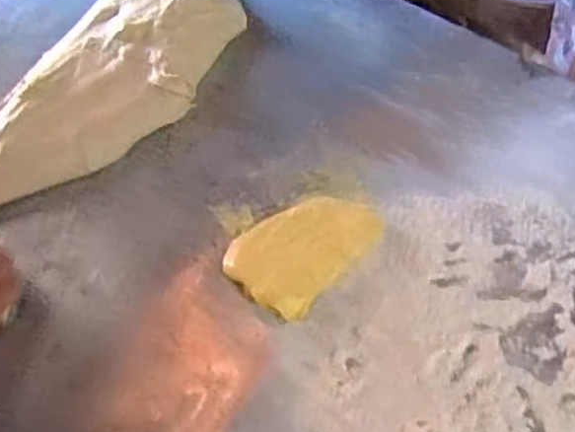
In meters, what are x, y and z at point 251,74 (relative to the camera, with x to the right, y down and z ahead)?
(-0.040, -0.155, 0.773)

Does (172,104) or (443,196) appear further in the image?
(172,104)

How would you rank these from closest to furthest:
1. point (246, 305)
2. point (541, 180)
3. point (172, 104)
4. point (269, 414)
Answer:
1. point (269, 414)
2. point (246, 305)
3. point (541, 180)
4. point (172, 104)

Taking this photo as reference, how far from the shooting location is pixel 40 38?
0.872 metres

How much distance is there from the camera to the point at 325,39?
799mm

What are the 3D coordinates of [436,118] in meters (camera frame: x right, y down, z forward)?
(0.153, -0.100, 0.721)

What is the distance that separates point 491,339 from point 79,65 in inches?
19.75

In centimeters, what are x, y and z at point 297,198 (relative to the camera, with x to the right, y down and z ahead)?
(0.9, -1.6, 67.0)

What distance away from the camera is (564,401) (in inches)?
21.21

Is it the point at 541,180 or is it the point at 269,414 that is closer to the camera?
the point at 269,414

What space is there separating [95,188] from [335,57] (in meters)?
0.298

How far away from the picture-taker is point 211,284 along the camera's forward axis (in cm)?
62.5

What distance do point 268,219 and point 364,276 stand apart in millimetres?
107

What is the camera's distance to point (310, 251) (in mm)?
630

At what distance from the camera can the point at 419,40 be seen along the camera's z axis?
0.785 m

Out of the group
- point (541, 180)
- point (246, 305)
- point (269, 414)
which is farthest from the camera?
point (541, 180)

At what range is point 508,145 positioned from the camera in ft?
2.282

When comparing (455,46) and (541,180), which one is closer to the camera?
(541,180)

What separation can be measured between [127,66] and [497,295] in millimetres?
443

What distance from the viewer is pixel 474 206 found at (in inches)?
25.92

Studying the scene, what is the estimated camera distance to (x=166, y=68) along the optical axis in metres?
0.738

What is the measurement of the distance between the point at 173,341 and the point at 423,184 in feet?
0.910

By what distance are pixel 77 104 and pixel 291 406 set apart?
38.9 cm
